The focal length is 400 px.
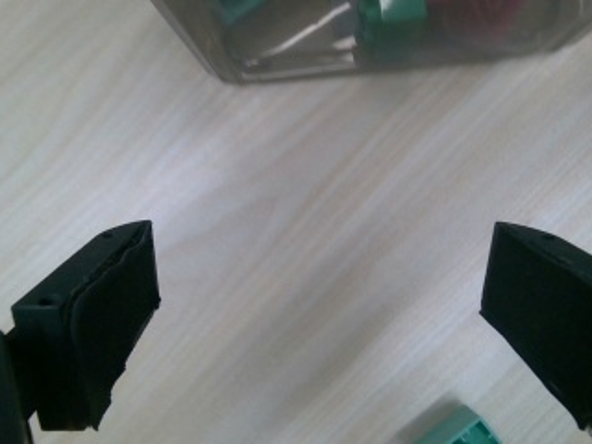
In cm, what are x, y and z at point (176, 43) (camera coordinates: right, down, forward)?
(-6.7, -10.0, 22.3)

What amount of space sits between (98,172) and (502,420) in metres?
0.231

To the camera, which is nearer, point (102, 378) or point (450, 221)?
point (102, 378)

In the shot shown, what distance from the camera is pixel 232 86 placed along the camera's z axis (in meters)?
0.215

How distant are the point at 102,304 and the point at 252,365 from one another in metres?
0.131

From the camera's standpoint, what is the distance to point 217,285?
0.198 meters

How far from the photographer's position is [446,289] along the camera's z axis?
0.189m

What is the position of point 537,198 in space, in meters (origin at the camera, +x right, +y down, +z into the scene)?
(0.114, -0.011, 0.192)

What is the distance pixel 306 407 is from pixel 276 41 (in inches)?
7.32

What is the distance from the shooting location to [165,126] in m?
0.215

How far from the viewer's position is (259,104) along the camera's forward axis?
212 millimetres

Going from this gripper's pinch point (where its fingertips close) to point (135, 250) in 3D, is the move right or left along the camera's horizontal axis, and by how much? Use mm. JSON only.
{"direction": "left", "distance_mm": 41}

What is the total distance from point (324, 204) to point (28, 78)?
0.188 m

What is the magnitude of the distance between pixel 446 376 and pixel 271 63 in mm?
177

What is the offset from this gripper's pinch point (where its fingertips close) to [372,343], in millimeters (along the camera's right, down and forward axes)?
(29, 49, 74)

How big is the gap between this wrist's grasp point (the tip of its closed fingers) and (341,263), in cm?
8.3

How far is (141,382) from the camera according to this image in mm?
193

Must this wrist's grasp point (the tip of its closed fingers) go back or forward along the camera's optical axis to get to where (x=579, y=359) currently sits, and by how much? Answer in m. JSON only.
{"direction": "back", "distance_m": 0.043}

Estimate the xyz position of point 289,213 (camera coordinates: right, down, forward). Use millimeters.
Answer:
(-3, -4, 201)

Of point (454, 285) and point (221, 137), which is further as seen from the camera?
point (221, 137)

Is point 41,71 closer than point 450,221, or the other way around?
point 450,221

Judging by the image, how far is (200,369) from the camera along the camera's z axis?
192 millimetres

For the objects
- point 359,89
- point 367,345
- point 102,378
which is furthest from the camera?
point 359,89

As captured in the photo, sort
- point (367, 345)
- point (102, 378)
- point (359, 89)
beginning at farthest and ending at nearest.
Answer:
point (359, 89) > point (367, 345) > point (102, 378)

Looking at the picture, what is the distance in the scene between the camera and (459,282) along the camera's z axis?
0.620 feet

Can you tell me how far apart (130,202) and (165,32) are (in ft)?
0.327

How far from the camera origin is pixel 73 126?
8.65 inches
